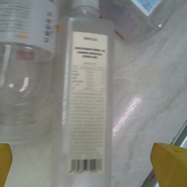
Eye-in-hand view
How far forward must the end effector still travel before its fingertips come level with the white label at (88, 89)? The along-axis distance from the fingertips to the white label at (88, 89) works out to 5.5 cm.
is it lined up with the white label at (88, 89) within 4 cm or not yes
